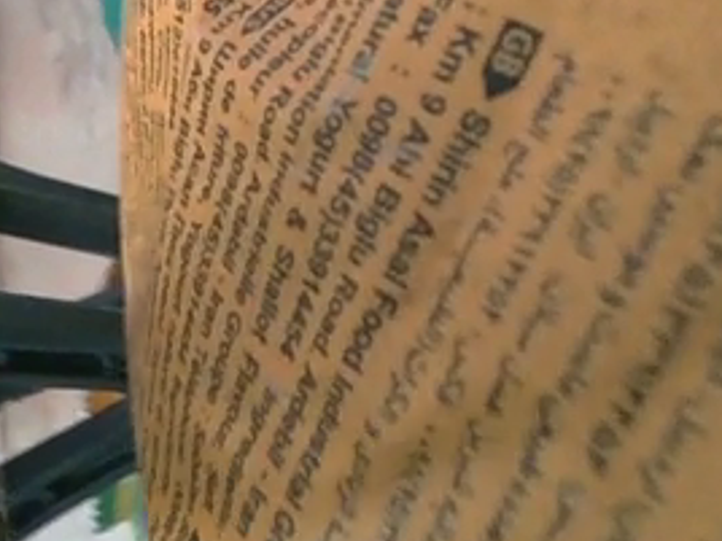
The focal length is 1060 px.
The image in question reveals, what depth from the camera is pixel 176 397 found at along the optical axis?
0.357 ft

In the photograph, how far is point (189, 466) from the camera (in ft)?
0.344

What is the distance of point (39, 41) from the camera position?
1.233 ft

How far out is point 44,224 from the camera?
0.652 feet

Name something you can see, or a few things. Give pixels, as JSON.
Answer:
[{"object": "puffed packet", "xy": [629, 195]}]

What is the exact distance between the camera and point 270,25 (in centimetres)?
10.2

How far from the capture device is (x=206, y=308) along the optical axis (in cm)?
10.4

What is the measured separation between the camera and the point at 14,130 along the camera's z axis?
41.1 cm

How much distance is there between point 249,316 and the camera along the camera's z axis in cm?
9.7
